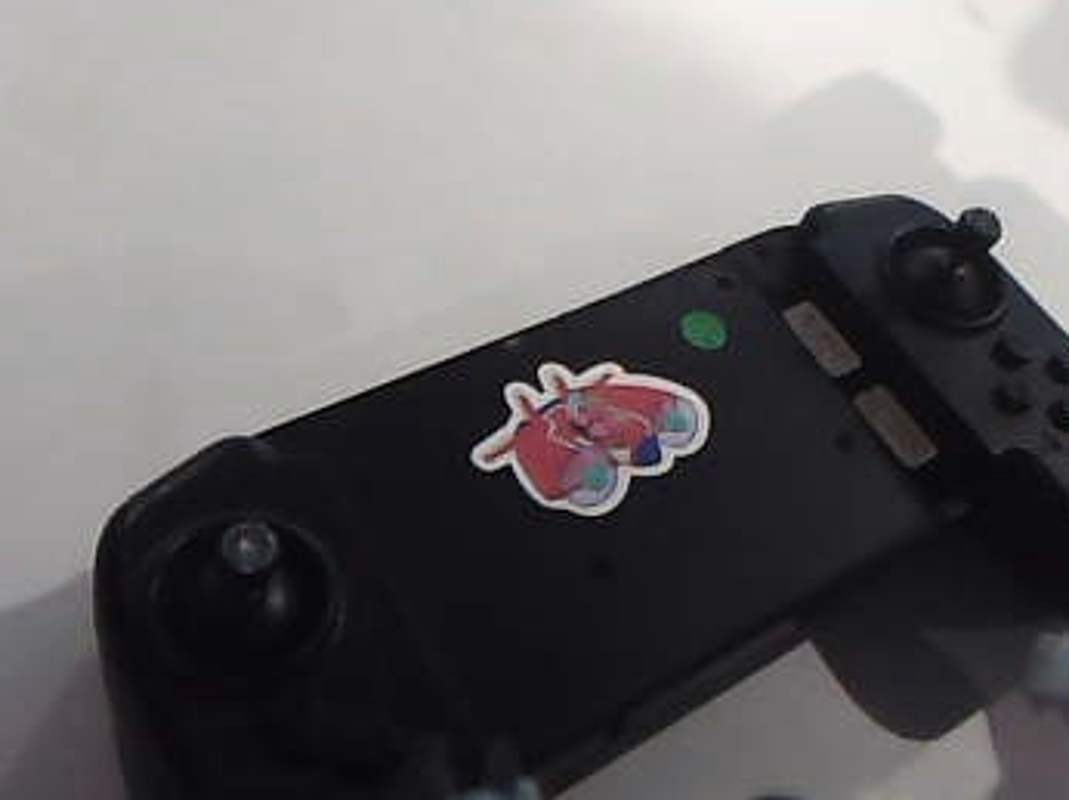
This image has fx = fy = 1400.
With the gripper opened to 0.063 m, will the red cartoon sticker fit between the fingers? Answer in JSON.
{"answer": true}
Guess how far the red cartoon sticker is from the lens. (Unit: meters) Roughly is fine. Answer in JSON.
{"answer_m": 0.29}
